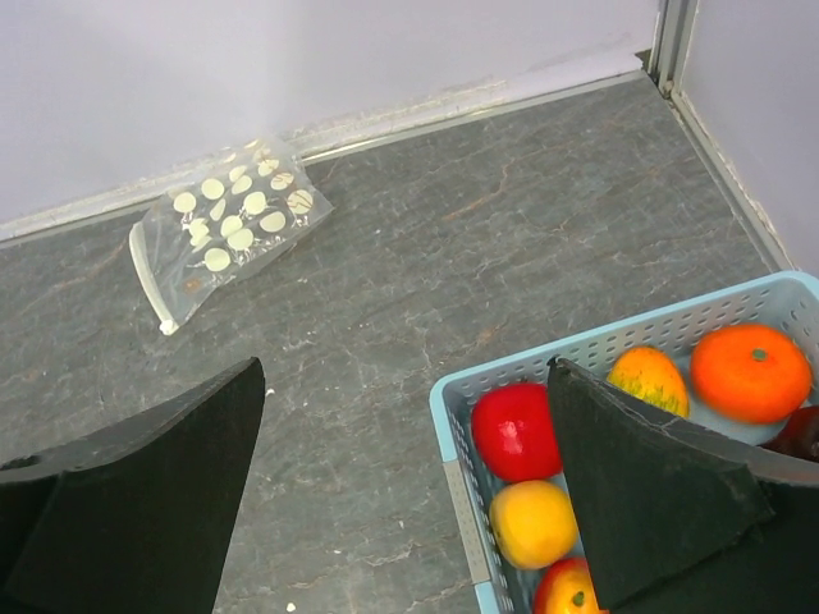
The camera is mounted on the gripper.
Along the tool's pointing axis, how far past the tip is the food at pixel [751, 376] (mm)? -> 105 mm.
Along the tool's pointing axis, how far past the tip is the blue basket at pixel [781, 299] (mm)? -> 161 mm.
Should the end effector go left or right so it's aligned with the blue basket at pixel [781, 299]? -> Right.
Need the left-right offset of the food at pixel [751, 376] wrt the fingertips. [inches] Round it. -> 10 in right.
